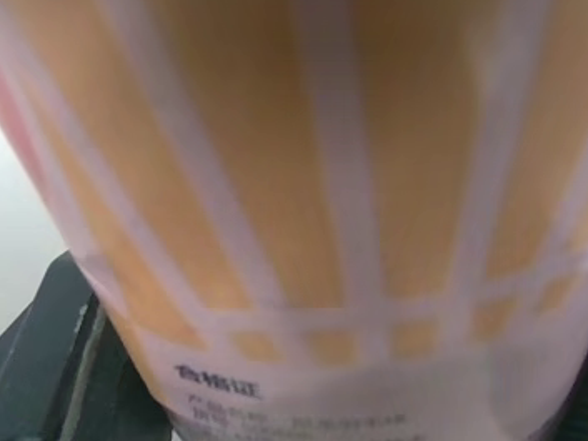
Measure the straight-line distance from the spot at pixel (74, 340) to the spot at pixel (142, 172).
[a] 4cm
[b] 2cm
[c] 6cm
[b]
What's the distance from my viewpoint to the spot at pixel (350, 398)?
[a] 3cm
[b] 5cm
[b]
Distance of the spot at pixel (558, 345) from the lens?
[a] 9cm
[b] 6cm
[b]
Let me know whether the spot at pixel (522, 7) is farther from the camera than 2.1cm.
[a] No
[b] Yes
[b]
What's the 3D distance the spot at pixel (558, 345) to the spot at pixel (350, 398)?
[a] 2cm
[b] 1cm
[a]
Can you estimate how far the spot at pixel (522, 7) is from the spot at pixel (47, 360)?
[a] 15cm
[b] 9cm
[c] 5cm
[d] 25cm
[c]
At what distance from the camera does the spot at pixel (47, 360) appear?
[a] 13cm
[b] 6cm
[b]
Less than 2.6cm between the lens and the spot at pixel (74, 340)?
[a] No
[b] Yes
[a]
